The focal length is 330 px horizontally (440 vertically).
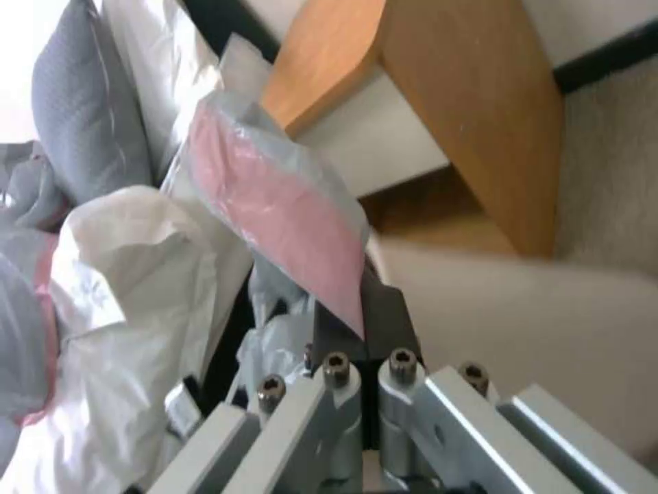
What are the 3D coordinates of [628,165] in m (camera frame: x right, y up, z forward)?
(0.484, 0.100, 0.536)

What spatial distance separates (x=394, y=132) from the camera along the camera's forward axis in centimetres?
42.9

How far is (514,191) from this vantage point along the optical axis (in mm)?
509

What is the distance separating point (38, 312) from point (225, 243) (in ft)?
0.988

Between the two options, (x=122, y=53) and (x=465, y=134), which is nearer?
(x=465, y=134)

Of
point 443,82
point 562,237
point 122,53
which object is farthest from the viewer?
point 122,53

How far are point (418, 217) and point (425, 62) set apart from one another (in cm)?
39.4

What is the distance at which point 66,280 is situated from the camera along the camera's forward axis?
0.504m

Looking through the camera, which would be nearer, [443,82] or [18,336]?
[443,82]

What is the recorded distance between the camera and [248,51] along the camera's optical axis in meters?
0.810

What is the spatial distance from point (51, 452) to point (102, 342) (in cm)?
13.5

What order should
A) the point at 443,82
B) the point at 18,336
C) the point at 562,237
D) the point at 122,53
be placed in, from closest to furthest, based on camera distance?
the point at 443,82 < the point at 18,336 < the point at 562,237 < the point at 122,53

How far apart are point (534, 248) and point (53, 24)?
108.9 cm

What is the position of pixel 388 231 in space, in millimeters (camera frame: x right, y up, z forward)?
(144, 30, 824)

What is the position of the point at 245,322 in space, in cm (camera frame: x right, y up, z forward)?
(-17.6, -11.6, 69.7)

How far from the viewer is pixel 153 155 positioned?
79.6 centimetres

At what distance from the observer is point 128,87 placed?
723 millimetres

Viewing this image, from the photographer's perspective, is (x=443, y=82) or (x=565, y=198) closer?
(x=443, y=82)

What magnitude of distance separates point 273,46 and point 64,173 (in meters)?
0.519

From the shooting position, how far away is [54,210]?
732mm

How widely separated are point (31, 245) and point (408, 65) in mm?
614

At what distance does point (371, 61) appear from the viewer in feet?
1.138

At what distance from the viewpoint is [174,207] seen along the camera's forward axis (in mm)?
576
